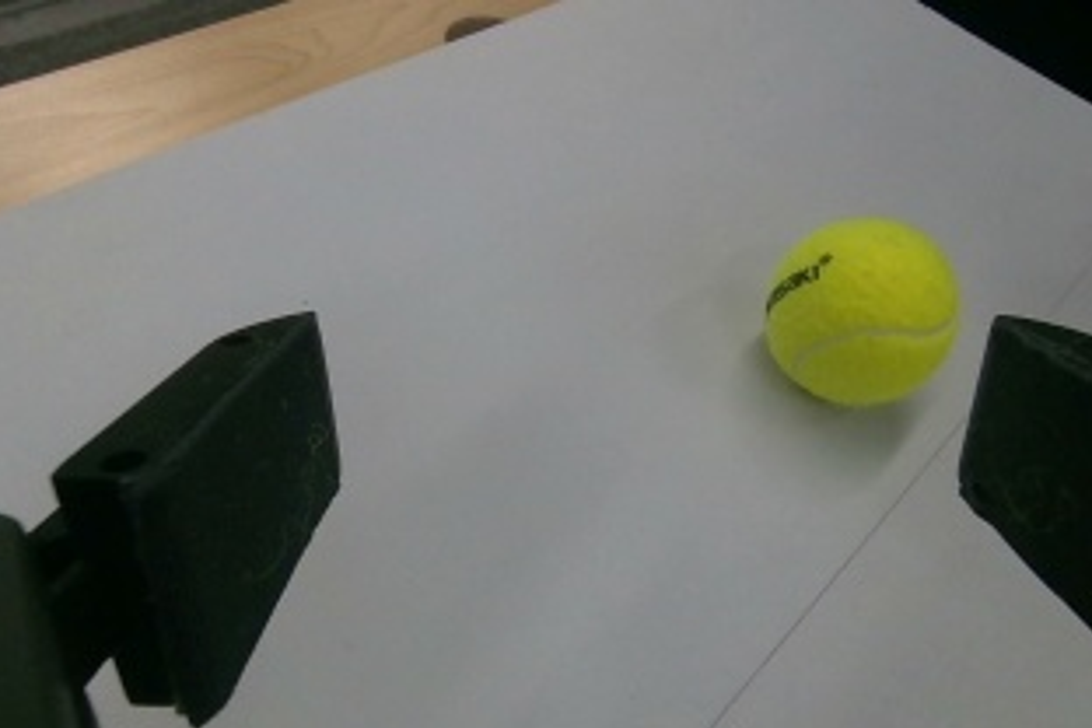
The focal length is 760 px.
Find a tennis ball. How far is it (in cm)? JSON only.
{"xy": [862, 302], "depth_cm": 24.3}
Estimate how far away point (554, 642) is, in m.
0.221
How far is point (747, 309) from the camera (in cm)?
31.0
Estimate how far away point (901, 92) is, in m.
0.428
